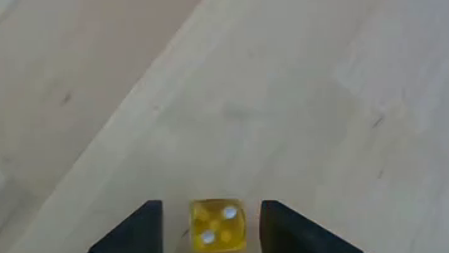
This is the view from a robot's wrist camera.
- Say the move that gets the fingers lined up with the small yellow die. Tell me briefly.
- It needs 0.3 centimeters right and 0.4 centimeters down.
